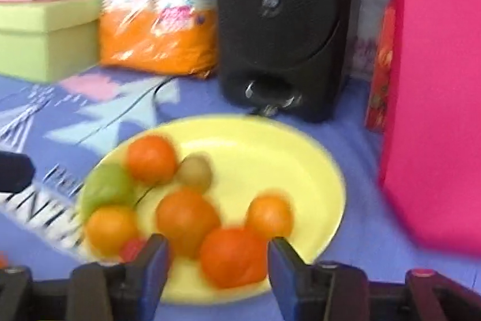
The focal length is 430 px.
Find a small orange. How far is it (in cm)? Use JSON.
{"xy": [269, 215], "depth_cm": 27.1}
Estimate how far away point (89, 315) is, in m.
0.071
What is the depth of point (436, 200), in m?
0.267
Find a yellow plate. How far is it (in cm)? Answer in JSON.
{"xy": [318, 169], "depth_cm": 33.7}
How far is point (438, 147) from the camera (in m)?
0.267
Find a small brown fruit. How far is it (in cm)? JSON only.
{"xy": [195, 172], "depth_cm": 34.1}
